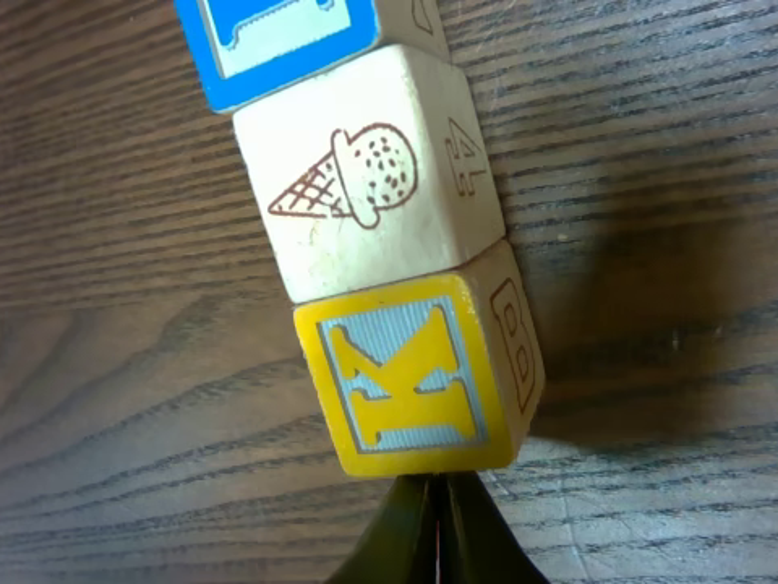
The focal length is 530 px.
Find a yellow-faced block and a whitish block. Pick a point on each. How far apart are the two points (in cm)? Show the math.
Yellow-faced block: at (418, 346), depth ≈ 7.7 cm
Whitish block: at (362, 143), depth ≈ 7.3 cm
Difference in the image plane ≈ 3.0 cm
Depth difference = 7.7 - 7.3 = 0.4 cm
Total distance = √(difference in the image plane² + depth difference²) = √(3.0² + 0.4²) = 3.0 cm
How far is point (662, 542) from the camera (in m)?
0.105
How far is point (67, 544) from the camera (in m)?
0.174
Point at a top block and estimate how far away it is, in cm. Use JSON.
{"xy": [265, 42], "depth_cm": 7.4}
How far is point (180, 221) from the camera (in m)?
0.126
